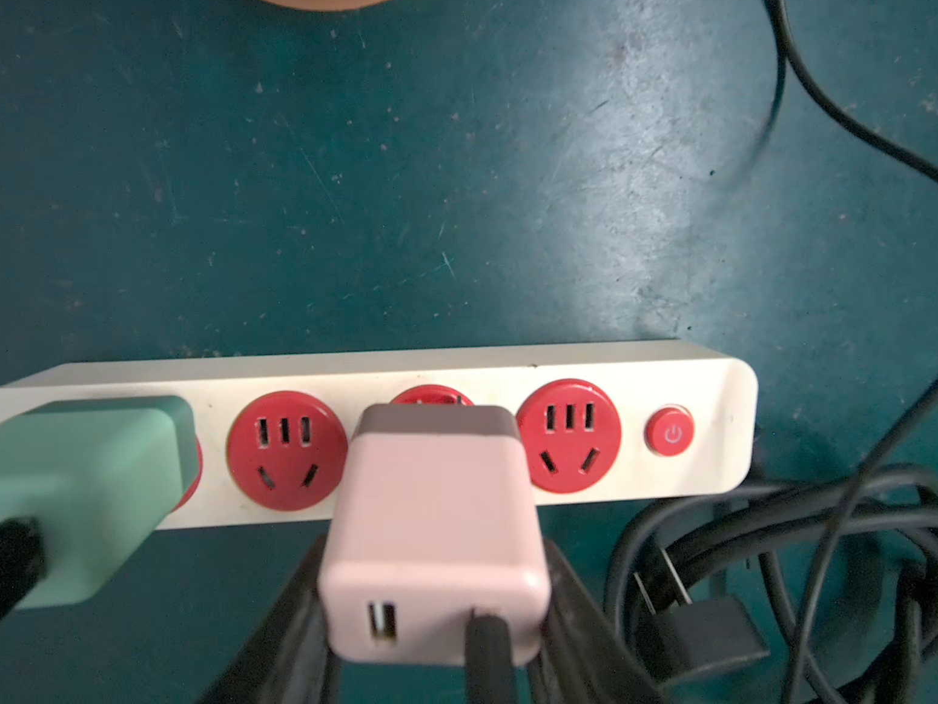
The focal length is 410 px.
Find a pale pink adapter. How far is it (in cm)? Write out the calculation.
Pixel: (435, 556)
Endpoints: (329, 532), (541, 536)
Apparent span = sqrt((541 - 329)**2 + (536 - 532)**2) = 212 px
True span ~ 3.9 cm
Distance from the camera = focal length * true span / apparent span = 410 * 3.9 / 212 = 7.5 cm
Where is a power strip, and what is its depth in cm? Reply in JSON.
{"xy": [677, 379], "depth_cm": 13.3}
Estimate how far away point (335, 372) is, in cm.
12.7
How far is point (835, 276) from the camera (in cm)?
16.3
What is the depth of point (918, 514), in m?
0.143
